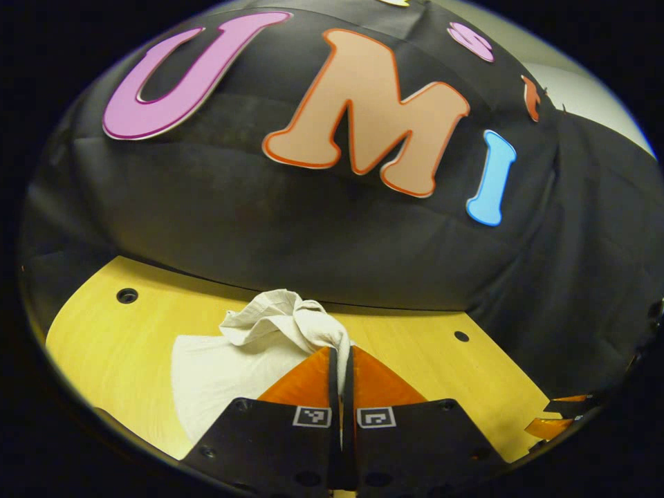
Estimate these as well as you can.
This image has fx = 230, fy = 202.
Find the distance between pixel column 185, row 158 and the camera.
9.7 inches.
If you measured from the camera, would pixel column 389, row 295 or pixel column 384, row 135 be closer?
Pretty sure it's pixel column 384, row 135.
How do pixel column 330, row 167 and pixel column 171, row 270 compare, which is closer to the camera?
That would be pixel column 330, row 167.
Any idea how far pixel column 171, row 270 is from pixel column 384, row 135?
Looks like 20.9 inches.
Taking 30 inches as the threshold, is pixel column 407, row 140 beyond it from the camera? Answer yes or no.
No
From this vantage point, how far off is pixel column 409, row 187?
Around 13.9 inches.
